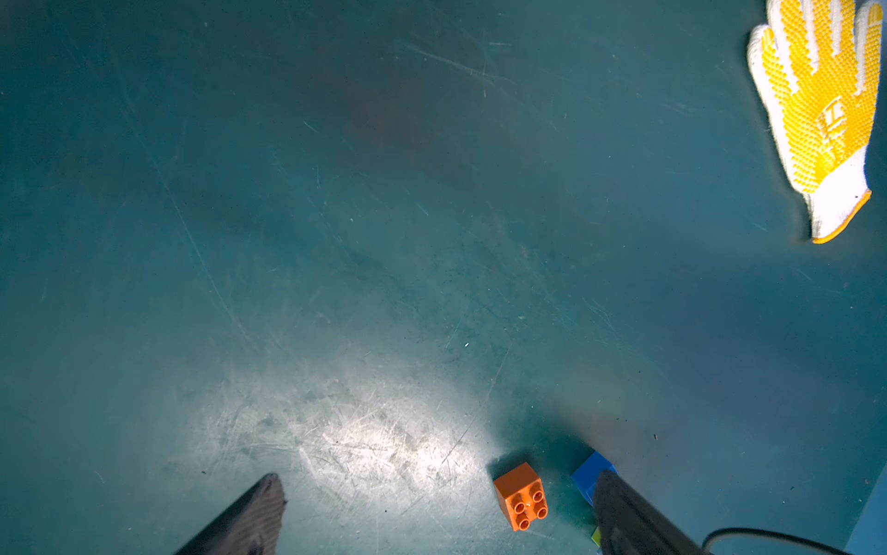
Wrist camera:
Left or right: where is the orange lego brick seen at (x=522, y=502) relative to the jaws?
Right
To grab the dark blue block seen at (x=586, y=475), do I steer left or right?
Right
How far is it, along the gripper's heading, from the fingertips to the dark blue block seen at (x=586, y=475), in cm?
Roughly 10.5 cm
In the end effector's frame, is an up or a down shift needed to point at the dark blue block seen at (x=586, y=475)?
Down
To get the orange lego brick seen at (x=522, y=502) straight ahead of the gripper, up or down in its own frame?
Down
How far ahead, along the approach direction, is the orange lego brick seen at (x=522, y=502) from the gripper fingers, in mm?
Roughly 77 mm
